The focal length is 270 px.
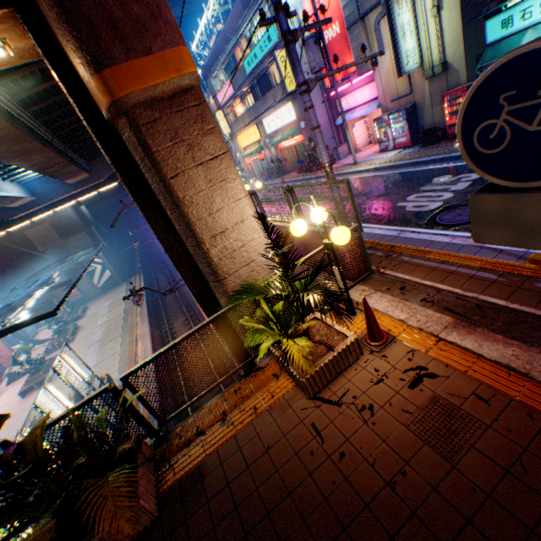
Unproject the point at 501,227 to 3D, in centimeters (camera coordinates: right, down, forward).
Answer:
(118, -22, 138)

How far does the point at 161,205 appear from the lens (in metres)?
5.09

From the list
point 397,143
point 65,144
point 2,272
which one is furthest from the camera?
point 2,272

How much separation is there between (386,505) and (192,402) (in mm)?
3147

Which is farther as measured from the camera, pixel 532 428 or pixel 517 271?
pixel 517 271

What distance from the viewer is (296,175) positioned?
78.9 ft

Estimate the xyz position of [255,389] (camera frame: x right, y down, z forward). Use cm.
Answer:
(-24, 194, 441)

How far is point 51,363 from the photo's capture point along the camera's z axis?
2384cm

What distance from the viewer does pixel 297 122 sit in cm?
2119

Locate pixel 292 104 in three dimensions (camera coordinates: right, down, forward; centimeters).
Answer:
(164, -1267, 2062)

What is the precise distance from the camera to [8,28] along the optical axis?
4.04 meters

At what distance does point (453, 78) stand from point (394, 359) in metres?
15.5

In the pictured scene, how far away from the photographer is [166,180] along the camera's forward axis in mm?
4336

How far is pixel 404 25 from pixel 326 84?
22.8ft

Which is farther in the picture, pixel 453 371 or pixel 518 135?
pixel 453 371

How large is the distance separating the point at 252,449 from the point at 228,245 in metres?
3.21

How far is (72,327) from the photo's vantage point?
30.6 meters

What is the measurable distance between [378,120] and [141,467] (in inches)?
761

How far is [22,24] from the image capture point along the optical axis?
3.82 meters

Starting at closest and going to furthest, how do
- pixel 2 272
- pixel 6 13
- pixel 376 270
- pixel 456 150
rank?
1. pixel 6 13
2. pixel 376 270
3. pixel 456 150
4. pixel 2 272

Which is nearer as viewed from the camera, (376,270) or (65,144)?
(376,270)

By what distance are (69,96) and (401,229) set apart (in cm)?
806

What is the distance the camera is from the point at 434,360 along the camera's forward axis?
11.8 feet
